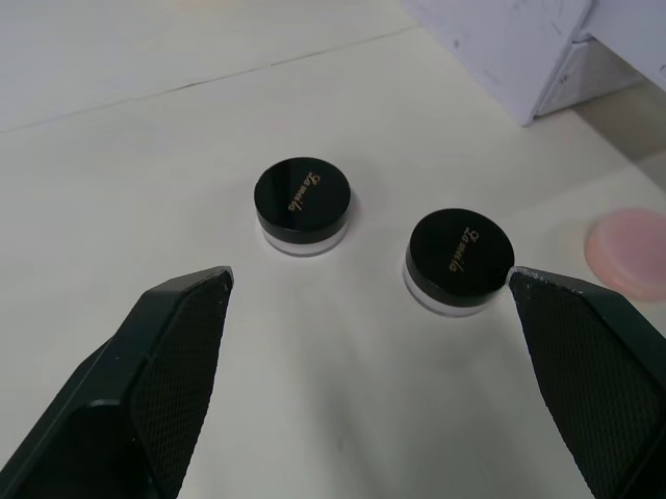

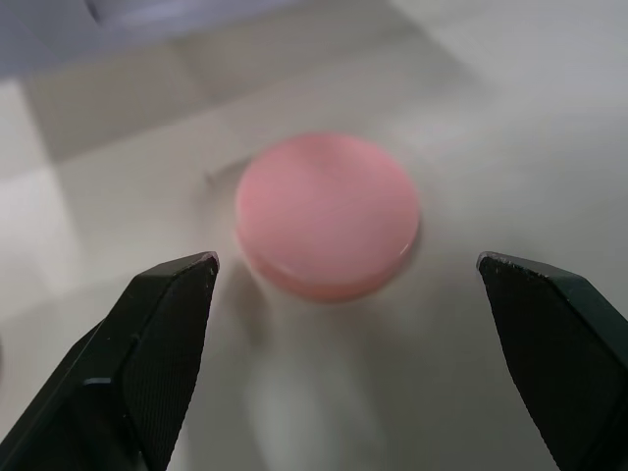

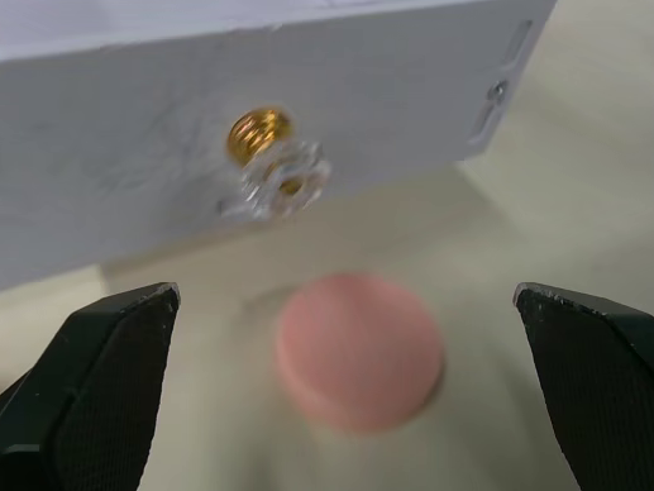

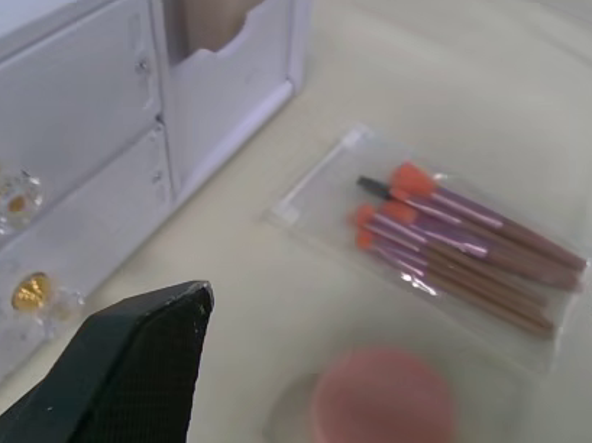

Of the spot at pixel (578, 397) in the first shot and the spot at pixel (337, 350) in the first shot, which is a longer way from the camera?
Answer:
the spot at pixel (337, 350) in the first shot
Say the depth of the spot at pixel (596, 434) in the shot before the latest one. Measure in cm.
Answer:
7.6 cm
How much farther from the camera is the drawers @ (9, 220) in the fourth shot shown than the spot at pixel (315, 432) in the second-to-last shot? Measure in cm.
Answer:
3.2 cm
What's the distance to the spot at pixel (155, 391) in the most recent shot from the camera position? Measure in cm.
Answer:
7.6 cm
